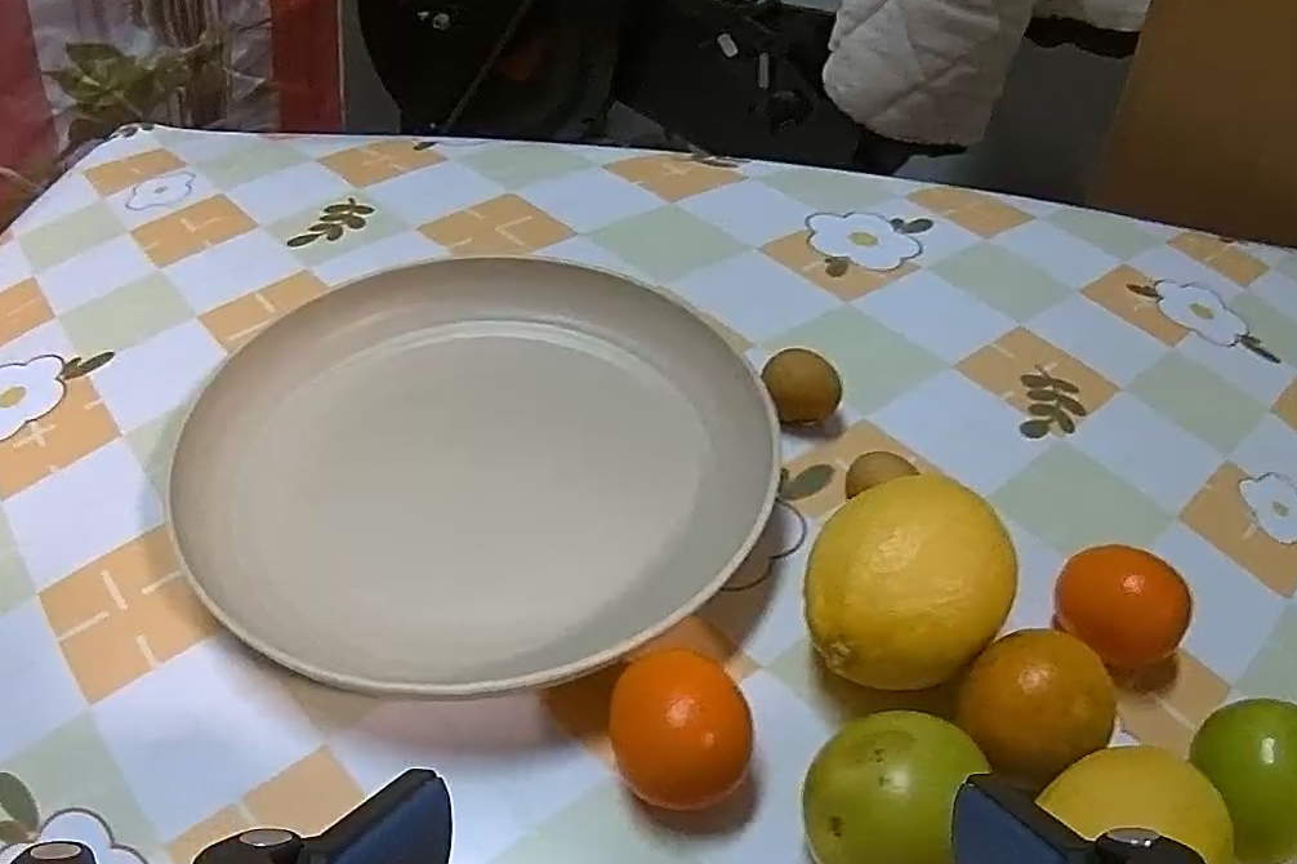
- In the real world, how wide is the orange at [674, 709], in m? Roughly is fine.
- about 0.04 metres
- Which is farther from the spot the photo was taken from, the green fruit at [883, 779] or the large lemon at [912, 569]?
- the large lemon
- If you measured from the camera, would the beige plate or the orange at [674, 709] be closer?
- the orange
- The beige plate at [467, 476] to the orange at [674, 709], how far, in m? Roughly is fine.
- about 0.12 metres
